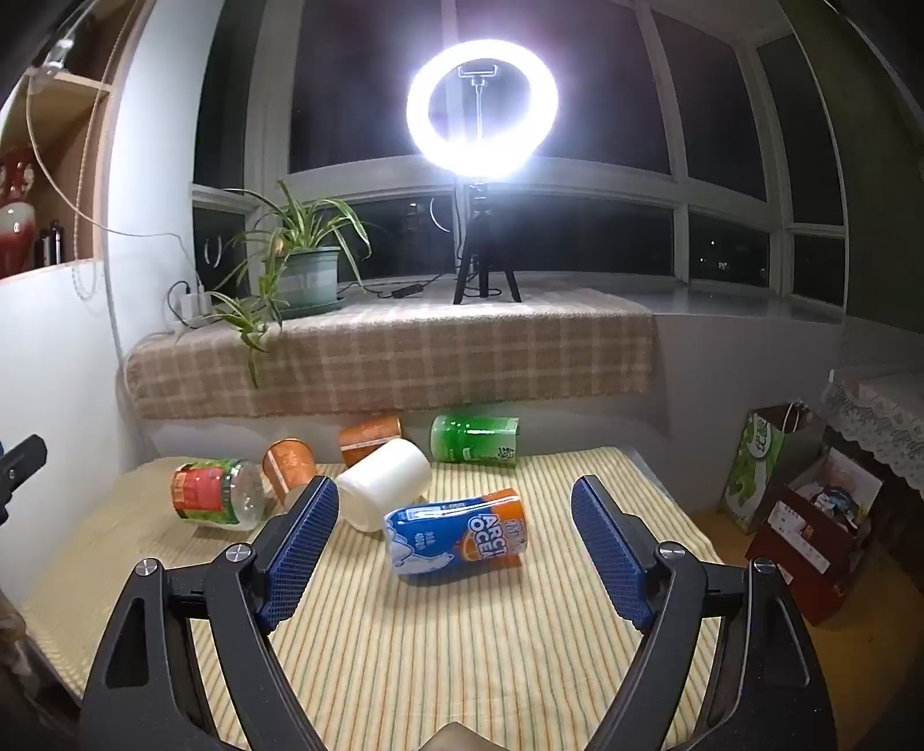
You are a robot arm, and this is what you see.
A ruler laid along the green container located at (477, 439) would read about 11.1cm.
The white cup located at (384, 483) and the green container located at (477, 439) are 14.6cm apart.
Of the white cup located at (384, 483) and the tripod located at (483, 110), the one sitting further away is the tripod.
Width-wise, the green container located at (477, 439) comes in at 6.1cm.
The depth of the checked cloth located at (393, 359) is 46.3cm.
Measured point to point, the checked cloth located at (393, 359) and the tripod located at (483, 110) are 41.9cm apart.
